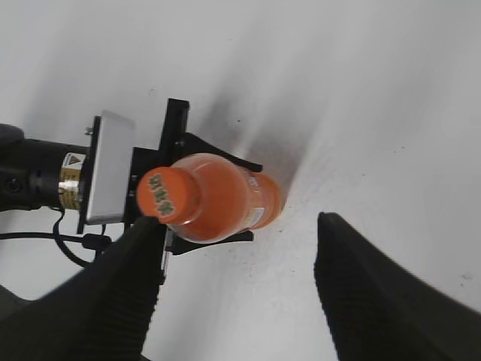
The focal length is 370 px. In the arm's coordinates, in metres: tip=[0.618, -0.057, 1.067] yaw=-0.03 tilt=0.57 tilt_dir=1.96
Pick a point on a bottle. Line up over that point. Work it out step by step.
Bottle: pixel (207, 198)
Going straight down, the gripper lands at: (301, 213)
Offset right in the image ~ -0.036 m
Offset up in the image ~ 0.016 m
Image right, in the arm's axes = (cos(yaw), sin(yaw)) = (cos(-0.03), sin(-0.03)) = (1.000, -0.030)
Image up, in the arm's axes = (-sin(yaw), cos(yaw)) = (0.030, 1.000)
Move = offset right * image right + offset up * image up = -0.036 * (1.000, -0.030) + 0.016 * (0.030, 1.000) = (-0.036, 0.017) m
Goal = tip + move = (0.618, -0.057) + (-0.036, 0.017) = (0.582, -0.040) m
Length of the move = sqrt((-0.036)**2 + 0.017**2) = 0.040 m
Lined up already (within 0.02 m)? 0.040 >= 0.02, so no
